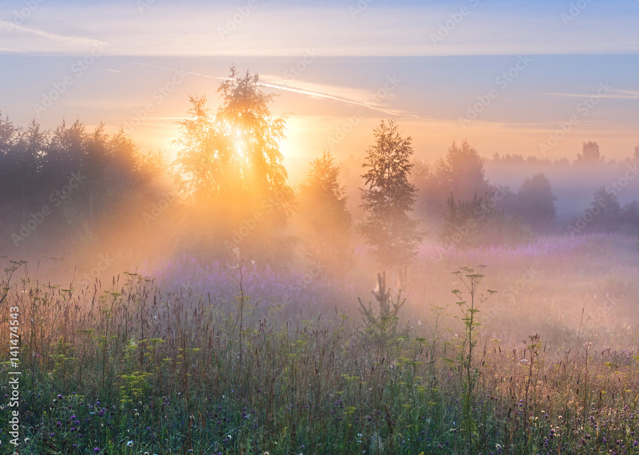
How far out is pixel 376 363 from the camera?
6.09 meters

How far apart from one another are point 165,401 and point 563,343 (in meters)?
11.0

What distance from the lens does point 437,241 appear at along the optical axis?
28.5m

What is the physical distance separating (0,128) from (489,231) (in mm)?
27363

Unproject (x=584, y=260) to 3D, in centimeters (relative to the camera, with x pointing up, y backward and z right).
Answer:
(-165, -2281, 1317)

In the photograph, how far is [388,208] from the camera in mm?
16109

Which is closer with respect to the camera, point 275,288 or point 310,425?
point 310,425

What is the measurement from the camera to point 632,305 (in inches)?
625

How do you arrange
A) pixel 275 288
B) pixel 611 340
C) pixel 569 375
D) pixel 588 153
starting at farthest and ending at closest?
1. pixel 588 153
2. pixel 275 288
3. pixel 611 340
4. pixel 569 375

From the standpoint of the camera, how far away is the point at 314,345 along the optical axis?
23.3ft

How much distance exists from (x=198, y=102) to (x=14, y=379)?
14918 millimetres

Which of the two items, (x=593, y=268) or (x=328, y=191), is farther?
(x=593, y=268)

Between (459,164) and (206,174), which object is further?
(459,164)

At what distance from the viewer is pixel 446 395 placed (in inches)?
225

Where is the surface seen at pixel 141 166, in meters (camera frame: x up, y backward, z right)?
(3.11, -23.25, -9.02)

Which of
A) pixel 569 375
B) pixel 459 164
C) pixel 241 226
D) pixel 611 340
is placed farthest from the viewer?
pixel 459 164

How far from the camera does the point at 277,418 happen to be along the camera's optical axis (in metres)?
4.58

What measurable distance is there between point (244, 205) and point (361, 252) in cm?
963

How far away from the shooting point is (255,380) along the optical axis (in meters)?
5.63

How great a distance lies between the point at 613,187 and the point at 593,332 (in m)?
34.3

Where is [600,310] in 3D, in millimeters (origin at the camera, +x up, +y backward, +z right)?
(-2777, -15344, 9411)

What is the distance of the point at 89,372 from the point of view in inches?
211

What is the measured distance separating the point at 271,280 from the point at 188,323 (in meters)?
6.49
